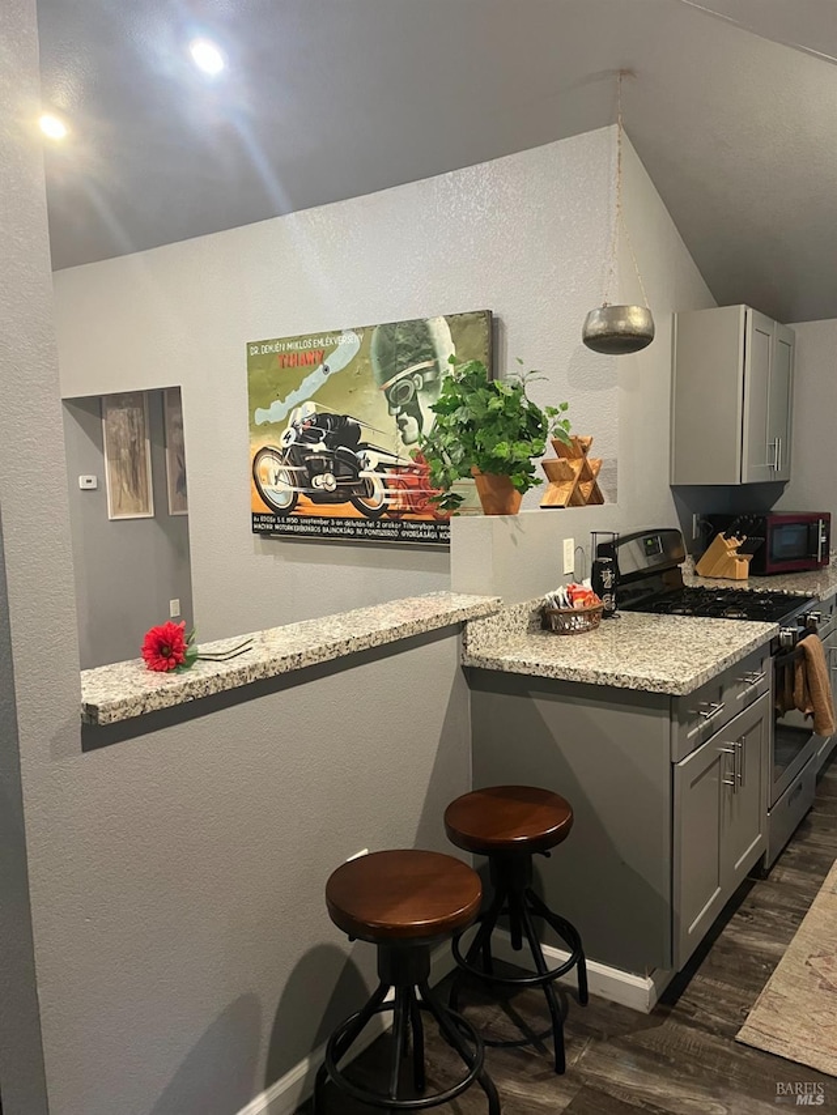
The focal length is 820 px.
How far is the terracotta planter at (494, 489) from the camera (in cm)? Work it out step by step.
Endpoints: (477, 494), (521, 494)
Physical span ~ 13.6 cm
Span in pixels = 521 - 477 = 44 px
Depth = focal length * physical span / span in pixels = 820 * 13.6 / 44 = 253.5 cm
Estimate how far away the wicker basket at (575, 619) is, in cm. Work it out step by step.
Endpoints: (541, 621), (602, 618)
Physical span ~ 19.6 cm
Span in pixels = sqrt((602 - 541)**2 + (621 - 618)**2) = 61 px
Depth = focal length * physical span / span in pixels = 820 * 19.6 / 61 = 263.5 cm
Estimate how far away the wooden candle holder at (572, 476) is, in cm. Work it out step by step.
Endpoints: (572, 436), (572, 507)
Physical span ~ 25.8 cm
Span in pixels = 507 - 436 = 71 px
Depth = focal length * physical span / span in pixels = 820 * 25.8 / 71 = 298.0 cm
